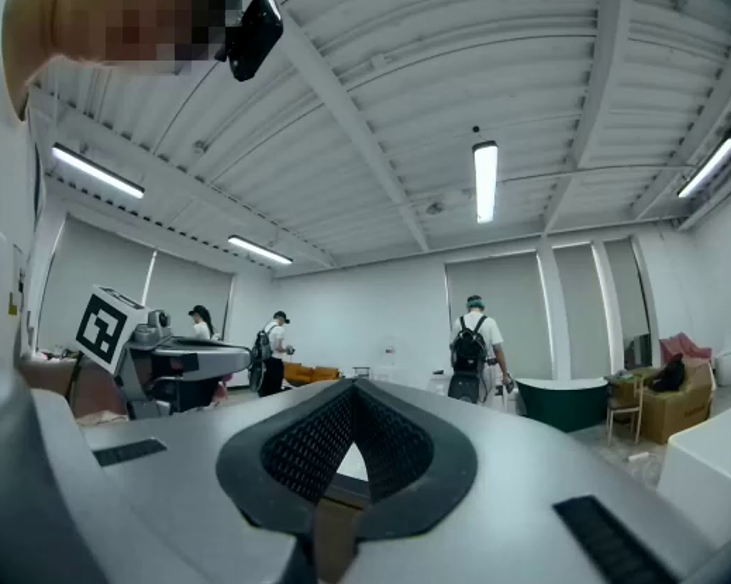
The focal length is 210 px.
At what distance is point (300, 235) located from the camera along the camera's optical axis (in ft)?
10.614

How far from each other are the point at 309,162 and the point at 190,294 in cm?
356.5

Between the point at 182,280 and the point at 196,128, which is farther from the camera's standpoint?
the point at 182,280

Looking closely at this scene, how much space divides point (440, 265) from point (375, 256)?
1135 millimetres

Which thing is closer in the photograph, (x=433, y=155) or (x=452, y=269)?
(x=433, y=155)

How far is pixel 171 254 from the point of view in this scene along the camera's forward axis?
2.964m

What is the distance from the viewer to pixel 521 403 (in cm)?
243.7

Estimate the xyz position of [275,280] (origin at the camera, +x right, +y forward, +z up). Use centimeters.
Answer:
(-222.6, 500.4, 25.5)

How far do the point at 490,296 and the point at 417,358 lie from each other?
1517 mm

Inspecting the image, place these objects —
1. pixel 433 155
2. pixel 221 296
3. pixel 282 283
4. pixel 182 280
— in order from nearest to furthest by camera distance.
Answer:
pixel 433 155
pixel 182 280
pixel 221 296
pixel 282 283

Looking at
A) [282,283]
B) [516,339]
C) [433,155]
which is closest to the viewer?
[433,155]

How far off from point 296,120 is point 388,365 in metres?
3.233

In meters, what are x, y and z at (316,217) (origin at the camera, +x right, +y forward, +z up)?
(-0.670, 2.719, 1.006)

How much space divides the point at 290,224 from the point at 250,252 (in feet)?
5.362

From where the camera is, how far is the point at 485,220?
2.125m

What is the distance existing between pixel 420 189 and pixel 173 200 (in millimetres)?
3155

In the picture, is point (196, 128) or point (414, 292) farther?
point (414, 292)

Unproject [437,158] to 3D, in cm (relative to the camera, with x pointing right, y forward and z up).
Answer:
(68.0, 170.3, 123.6)

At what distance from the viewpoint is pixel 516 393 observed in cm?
250.5

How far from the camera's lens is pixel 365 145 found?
1.402 m

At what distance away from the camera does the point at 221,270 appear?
3872 millimetres

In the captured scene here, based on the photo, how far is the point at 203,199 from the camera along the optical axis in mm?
1896

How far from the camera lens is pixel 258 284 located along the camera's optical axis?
15.076 ft
